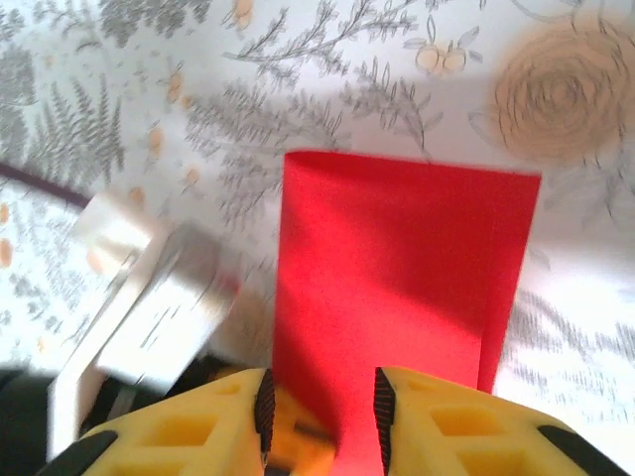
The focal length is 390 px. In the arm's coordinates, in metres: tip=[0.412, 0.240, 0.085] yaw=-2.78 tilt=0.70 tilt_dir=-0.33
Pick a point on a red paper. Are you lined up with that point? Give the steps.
Red paper: pixel (402, 253)
Where the gripper would land if lowered vertically: (421, 324)
Gap right in the picture: about -0.006 m
Gap up in the picture: about 0.028 m
Picture right, in the arm's axes = (cos(yaw), sin(yaw)) = (cos(-2.78), sin(-2.78)) = (-0.935, -0.354)
Picture up, in the arm's axes = (-sin(yaw), cos(yaw)) = (0.354, -0.935)
Move = gap right * picture right + gap up * picture up = -0.006 * (-0.935, -0.354) + 0.028 * (0.354, -0.935) = (0.016, -0.024) m
New position = tip + move = (0.412, 0.240) + (0.016, -0.024) = (0.428, 0.216) m
Distance to move = sqrt(0.016^2 + (-0.024)^2) = 0.029 m
Lined up (within 0.02 m)? 0.029 >= 0.02, so no
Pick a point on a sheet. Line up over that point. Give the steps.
Sheet: pixel (173, 103)
Where the gripper would land if lowered vertically: (421, 324)
Gap right in the picture: about -0.147 m
Gap up in the picture: about 0.114 m
Picture right, in the arm's axes = (cos(yaw), sin(yaw)) = (cos(-2.78), sin(-2.78)) = (-0.935, -0.354)
Picture up, in the arm's axes = (-sin(yaw), cos(yaw)) = (0.354, -0.935)
Move = gap right * picture right + gap up * picture up = -0.147 * (-0.935, -0.354) + 0.114 * (0.354, -0.935) = (0.178, -0.055) m
New position = tip + move = (0.412, 0.240) + (0.178, -0.055) = (0.590, 0.185) m
Distance to move = sqrt(0.178^2 + (-0.055)^2) = 0.186 m
Already lined up (within 0.02 m)? 0.186 >= 0.02, so no
